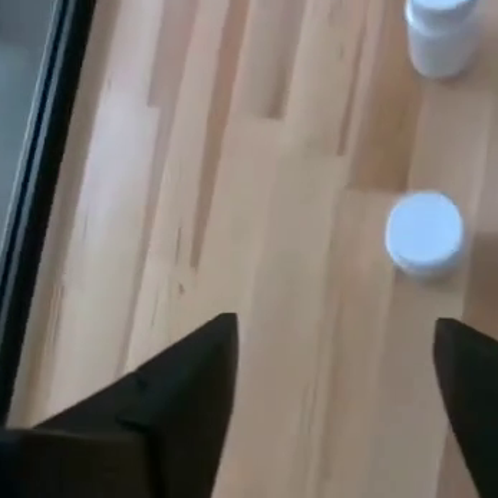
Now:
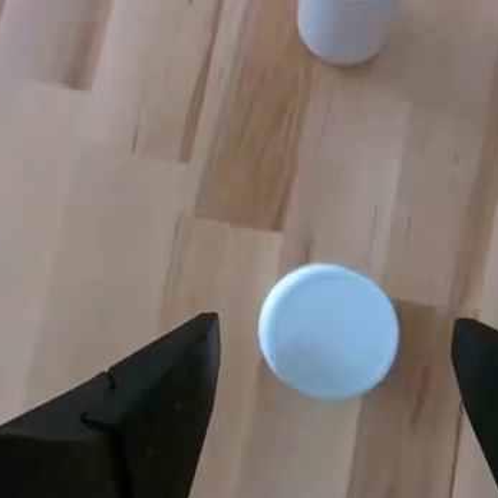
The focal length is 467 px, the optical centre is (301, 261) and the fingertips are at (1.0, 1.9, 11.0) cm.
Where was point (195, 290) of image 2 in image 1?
[348, 237]
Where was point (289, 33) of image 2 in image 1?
[404, 63]
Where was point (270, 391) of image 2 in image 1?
[402, 288]
